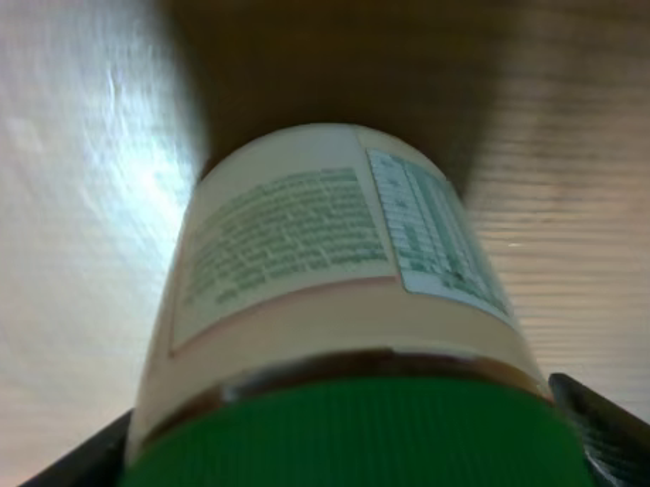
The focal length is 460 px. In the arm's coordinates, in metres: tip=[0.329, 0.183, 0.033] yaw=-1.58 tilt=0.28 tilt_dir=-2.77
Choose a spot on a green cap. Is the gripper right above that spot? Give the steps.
Green cap: pixel (357, 443)
Going straight down, the gripper lands at: (334, 277)
Gap right in the image ≈ -0.002 m
Gap up in the image ≈ 0.039 m, ignoring height (the point only appears below the landing spot because of the viewpoint)
Image right, in the arm's axes = (cos(yaw), sin(yaw)) = (cos(-1.58), sin(-1.58)) = (-0.009, -1.000)
Image up, in the arm's axes = (-sin(yaw), cos(yaw)) = (1.000, -0.009)
Move = gap right × image right + gap up × image up = -0.002 × (-0.009, -1.000) + 0.039 × (1.000, -0.009) = (0.039, 0.002) m
Target = tip + move = (0.329, 0.183) + (0.039, 0.002) = (0.368, 0.185) m
Length of the move = √(0.039² + 0.002²) = 0.039 m
Lined up (within 0.02 m)? 0.039 ≥ 0.02, so no
